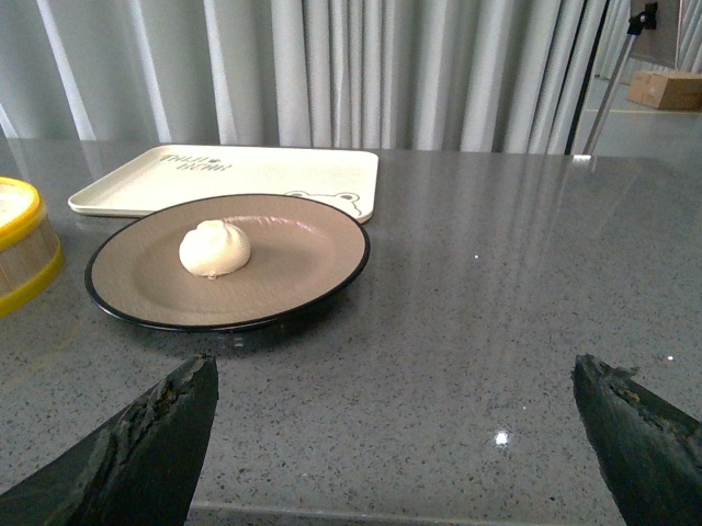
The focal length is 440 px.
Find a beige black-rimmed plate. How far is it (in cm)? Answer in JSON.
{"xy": [310, 249], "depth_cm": 40.4}
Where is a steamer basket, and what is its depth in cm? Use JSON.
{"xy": [30, 246], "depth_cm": 37.6}
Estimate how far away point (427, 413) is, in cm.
27.5
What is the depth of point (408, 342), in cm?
33.5
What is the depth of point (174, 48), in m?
0.75
